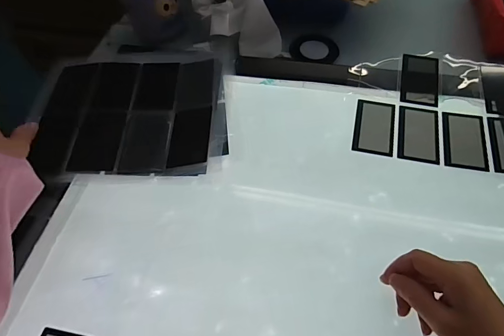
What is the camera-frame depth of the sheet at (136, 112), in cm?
47.4
